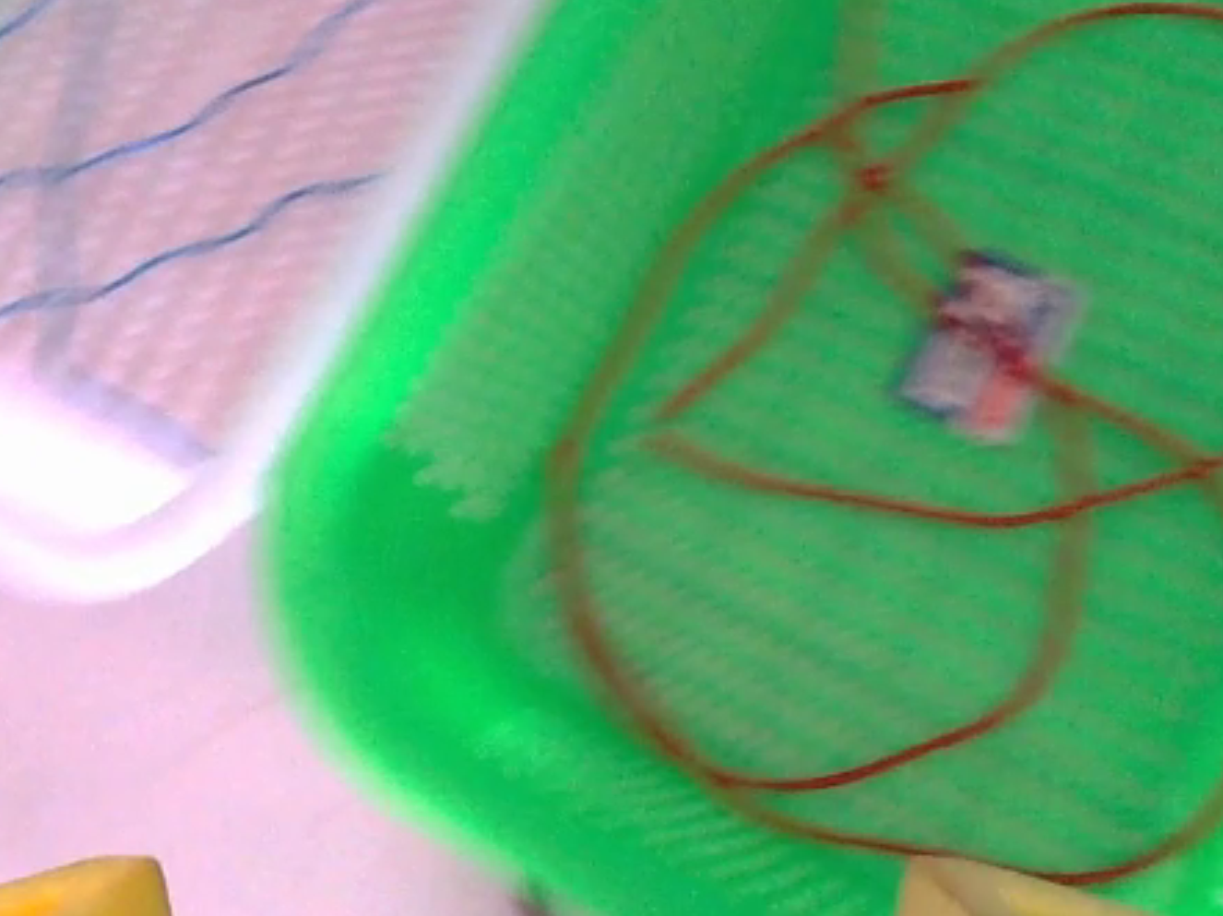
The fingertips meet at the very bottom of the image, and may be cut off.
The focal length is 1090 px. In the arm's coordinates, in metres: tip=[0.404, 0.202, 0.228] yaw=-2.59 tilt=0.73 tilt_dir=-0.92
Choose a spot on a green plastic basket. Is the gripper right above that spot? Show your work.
Green plastic basket: pixel (1166, 164)
Where the gripper would land: (584, 859)
Gap right in the image ≈ 0.172 m
Gap up in the image ≈ 0.196 m
Image right, in the arm's axes = (cos(yaw), sin(yaw)) = (cos(-2.59), sin(-2.59)) = (-0.852, -0.524)
Image up, in the arm's axes = (-sin(yaw), cos(yaw)) = (0.524, -0.852)
Move = gap right × image right + gap up × image up = 0.172 × (-0.852, -0.524) + 0.196 × (0.524, -0.852) = (-0.044, -0.257) m
Target = tip + move = (0.404, 0.202) + (-0.044, -0.257) = (0.360, -0.055) m
Length of the move = √((-0.044)² + (-0.257)²) = 0.261 m
Lined up (within 0.02 m)? 0.261 ≥ 0.02, so no
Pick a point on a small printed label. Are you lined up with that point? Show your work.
Small printed label: pixel (1005, 316)
Where the gripper would land: (584, 859)
Gap right in the image ≈ 0.120 m
Gap up in the image ≈ 0.148 m
Image right, in the arm's axes = (cos(yaw), sin(yaw)) = (cos(-2.59), sin(-2.59)) = (-0.852, -0.524)
Image up, in the arm's axes = (-sin(yaw), cos(yaw)) = (0.524, -0.852)
Move = gap right × image right + gap up × image up = 0.120 × (-0.852, -0.524) + 0.148 × (0.524, -0.852) = (-0.025, -0.189) m
Target = tip + move = (0.404, 0.202) + (-0.025, -0.189) = (0.379, 0.013) m
Length of the move = √((-0.025)² + (-0.189)²) = 0.191 m
Lined up (within 0.02 m)? 0.191 ≥ 0.02, so no
